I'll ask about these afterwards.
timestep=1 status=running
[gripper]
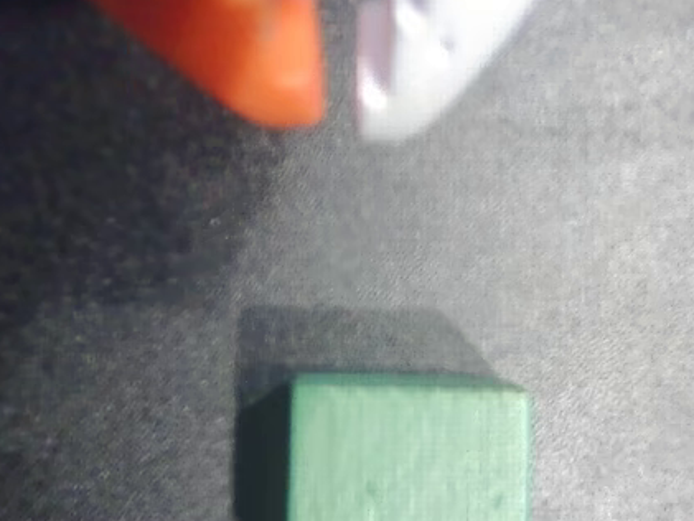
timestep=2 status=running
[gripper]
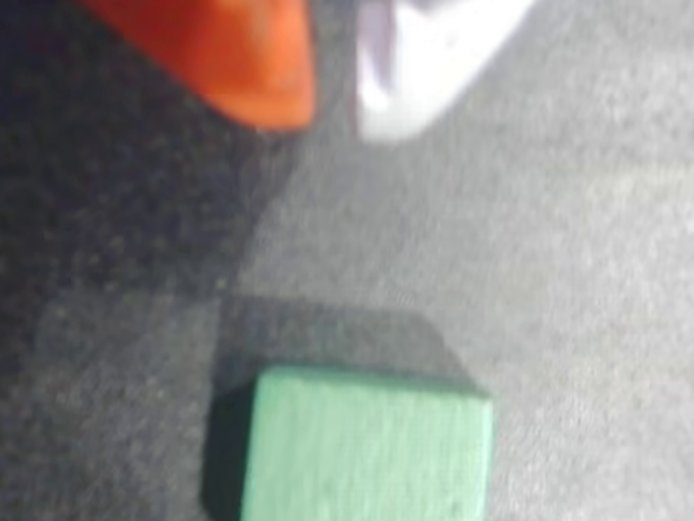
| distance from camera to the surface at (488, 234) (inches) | 3.5 |
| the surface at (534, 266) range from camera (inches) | 3.4 |
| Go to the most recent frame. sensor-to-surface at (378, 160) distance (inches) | 3.5 |
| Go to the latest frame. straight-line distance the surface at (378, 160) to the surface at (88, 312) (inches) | 1.0 |
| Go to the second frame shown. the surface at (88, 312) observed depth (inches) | 3.4 |
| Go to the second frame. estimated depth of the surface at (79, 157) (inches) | 3.4 |
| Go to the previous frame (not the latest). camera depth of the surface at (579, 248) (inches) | 3.5 |
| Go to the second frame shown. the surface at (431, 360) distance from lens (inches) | 3.4 |
